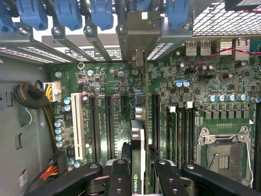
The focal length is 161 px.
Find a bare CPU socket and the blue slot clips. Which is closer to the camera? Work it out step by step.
Bare CPU socket: at (224, 153), depth ≈ 22.1 cm
Blue slot clips: at (67, 12), depth ≈ 8.6 cm
Compare the depths: 8.6 < 22.1
Closer: blue slot clips
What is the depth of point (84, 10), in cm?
9.2
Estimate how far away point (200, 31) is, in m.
0.159
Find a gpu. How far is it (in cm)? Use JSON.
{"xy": [138, 159], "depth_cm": 12.9}
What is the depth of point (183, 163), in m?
0.221
